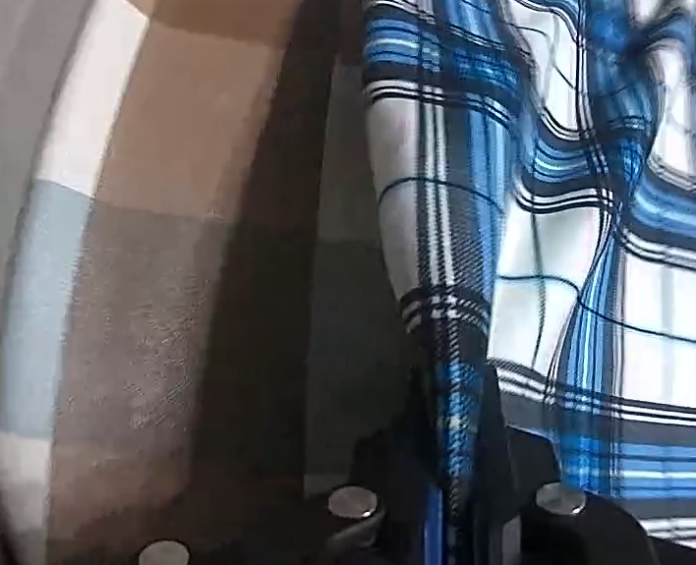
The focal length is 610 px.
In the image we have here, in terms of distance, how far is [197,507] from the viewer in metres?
0.13

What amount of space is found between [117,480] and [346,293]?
0.07 metres

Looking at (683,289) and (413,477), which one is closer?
(413,477)

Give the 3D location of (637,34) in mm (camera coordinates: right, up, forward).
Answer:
(117, 103, 215)

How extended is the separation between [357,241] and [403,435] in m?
0.07

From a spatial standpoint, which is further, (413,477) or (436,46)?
(436,46)

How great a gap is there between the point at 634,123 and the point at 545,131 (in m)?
0.04

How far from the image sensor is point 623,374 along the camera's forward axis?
16.6cm

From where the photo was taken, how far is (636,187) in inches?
7.26

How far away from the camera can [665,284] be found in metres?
0.18

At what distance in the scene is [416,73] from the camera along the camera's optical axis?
142mm

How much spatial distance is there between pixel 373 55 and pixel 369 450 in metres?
0.09

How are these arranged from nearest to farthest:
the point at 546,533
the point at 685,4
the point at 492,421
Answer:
the point at 546,533 < the point at 492,421 < the point at 685,4

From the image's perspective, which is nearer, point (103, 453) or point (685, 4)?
point (103, 453)

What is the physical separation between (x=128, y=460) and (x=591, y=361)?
0.13 meters

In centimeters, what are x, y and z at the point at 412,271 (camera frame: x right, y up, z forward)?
(1.3, 0.2, 11.9)

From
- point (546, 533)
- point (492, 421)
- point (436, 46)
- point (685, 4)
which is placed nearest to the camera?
point (546, 533)

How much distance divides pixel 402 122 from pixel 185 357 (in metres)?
0.08

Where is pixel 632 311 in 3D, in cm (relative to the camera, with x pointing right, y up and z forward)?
(8.7, -1.0, 17.3)

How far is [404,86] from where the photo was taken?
139mm

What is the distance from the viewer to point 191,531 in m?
0.13

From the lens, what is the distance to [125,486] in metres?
0.13

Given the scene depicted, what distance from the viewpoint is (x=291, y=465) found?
139 millimetres
